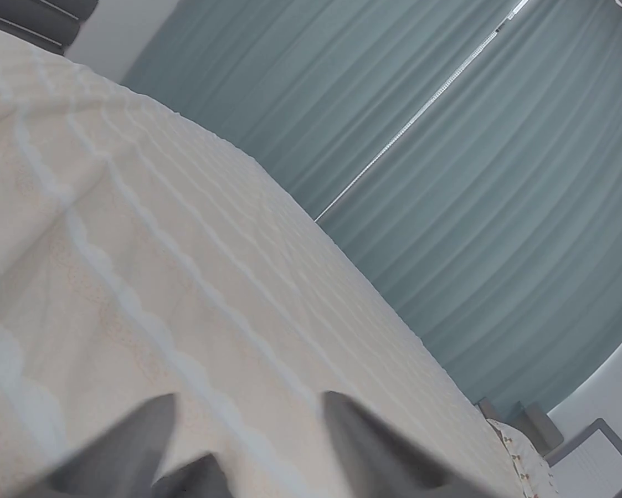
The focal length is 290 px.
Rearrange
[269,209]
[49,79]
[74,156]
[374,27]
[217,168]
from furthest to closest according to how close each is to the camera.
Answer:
1. [374,27]
2. [269,209]
3. [217,168]
4. [49,79]
5. [74,156]

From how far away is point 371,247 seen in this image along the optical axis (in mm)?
1375

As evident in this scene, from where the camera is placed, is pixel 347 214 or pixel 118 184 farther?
pixel 347 214

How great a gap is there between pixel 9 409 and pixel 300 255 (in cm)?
49.1

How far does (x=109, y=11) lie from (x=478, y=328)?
8.577 feet

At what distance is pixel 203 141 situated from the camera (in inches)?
24.85

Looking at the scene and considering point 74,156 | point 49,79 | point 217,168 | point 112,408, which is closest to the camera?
point 112,408

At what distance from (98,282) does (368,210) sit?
131.1 cm

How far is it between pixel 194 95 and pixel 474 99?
4.877ft

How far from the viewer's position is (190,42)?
1417mm

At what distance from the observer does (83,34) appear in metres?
1.09

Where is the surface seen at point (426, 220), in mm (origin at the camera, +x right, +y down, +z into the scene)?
(542, -133, 1331)

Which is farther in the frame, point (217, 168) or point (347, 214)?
point (347, 214)

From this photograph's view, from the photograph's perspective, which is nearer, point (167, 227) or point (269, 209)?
point (167, 227)

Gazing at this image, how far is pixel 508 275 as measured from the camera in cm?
129.2

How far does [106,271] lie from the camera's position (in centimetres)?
13.7

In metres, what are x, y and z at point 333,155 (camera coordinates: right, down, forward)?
(0.117, -0.445, 1.367)

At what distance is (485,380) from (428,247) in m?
0.78

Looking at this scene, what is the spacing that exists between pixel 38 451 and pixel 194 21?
2.06m

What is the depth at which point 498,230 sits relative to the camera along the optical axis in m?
1.28

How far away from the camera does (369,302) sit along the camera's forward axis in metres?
0.76

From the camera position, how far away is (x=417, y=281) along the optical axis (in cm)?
135.5

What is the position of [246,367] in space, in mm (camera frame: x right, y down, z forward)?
(-41, 80, 180)
